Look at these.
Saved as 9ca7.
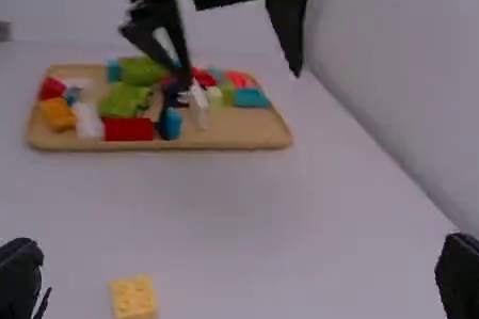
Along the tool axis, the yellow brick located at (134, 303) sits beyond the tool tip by 7 inches.
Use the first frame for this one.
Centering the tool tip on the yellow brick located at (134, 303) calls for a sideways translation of 3 inches to the left.
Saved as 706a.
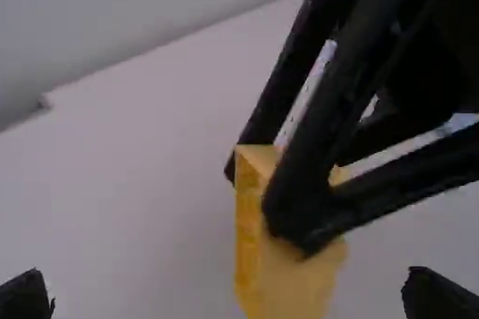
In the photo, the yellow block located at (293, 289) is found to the right of the gripper.
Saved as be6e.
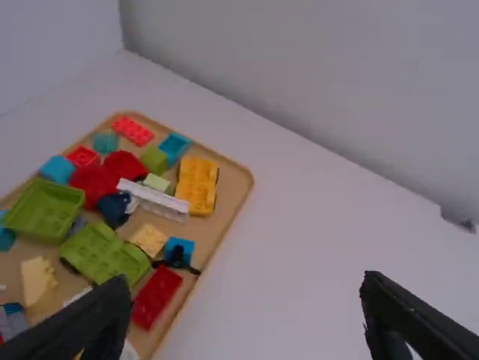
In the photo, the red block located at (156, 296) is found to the left of the gripper.
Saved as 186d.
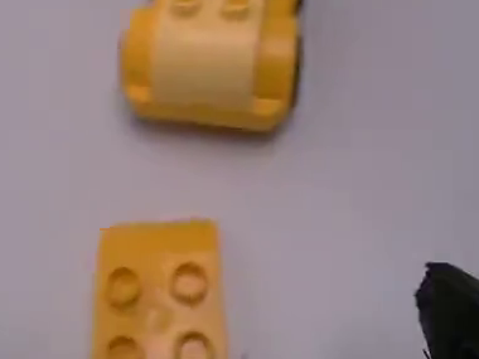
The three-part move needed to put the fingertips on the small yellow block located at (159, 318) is 0 inches to the left, 1 inch down and 1 inch forward.
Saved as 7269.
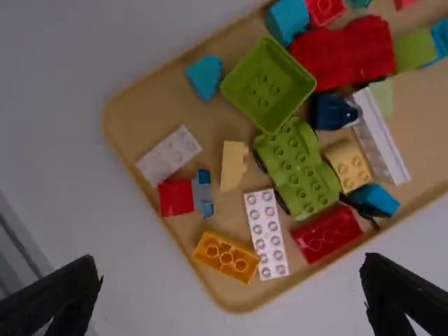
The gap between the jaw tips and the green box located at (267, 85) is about 8 inches.
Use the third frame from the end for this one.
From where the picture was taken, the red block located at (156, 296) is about 13 inches away.
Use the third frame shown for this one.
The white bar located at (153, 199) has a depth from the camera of 15 inches.
